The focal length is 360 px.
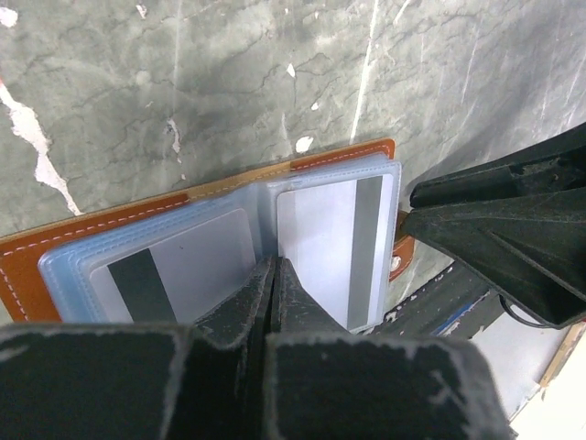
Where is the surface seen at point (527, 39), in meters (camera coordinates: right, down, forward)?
(0.138, -0.107, 0.208)

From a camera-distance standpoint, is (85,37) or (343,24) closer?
(85,37)

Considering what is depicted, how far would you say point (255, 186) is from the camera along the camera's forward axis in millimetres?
134

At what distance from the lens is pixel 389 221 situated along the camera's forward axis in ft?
0.544

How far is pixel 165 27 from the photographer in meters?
0.102

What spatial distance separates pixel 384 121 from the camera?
166 millimetres

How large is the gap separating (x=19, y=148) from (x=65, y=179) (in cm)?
1.3

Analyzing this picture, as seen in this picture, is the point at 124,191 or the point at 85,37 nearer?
the point at 85,37

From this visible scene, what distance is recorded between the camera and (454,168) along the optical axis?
216 millimetres

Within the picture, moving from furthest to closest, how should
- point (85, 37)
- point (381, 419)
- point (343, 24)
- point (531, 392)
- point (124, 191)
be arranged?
1. point (531, 392)
2. point (343, 24)
3. point (124, 191)
4. point (85, 37)
5. point (381, 419)

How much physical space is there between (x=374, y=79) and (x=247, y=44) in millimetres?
62

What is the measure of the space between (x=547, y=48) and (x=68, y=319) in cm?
29.2

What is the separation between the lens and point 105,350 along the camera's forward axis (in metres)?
0.033

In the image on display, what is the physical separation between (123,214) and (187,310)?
41 millimetres

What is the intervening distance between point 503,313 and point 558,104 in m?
0.208

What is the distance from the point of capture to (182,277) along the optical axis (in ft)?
0.408

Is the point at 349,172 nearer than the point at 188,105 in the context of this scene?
No

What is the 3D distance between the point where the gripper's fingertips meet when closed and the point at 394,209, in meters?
0.054

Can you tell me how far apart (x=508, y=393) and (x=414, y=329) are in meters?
0.419

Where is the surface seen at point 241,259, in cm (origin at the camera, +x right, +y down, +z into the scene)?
(-1.9, 1.4, 13.8)

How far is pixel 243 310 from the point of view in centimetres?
8.9

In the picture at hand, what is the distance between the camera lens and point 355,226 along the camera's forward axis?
15.9 cm

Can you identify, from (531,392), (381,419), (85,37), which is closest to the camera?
(381,419)

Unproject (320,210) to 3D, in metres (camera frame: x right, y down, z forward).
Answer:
(0.011, -0.005, 0.147)

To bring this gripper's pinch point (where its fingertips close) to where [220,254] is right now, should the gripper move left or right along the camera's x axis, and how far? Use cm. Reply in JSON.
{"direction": "left", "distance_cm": 2.7}

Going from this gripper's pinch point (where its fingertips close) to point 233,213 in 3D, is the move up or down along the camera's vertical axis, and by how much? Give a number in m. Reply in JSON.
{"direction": "up", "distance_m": 0.022}

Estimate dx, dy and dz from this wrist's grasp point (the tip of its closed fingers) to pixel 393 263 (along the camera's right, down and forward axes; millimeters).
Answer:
(53, 3, 42)
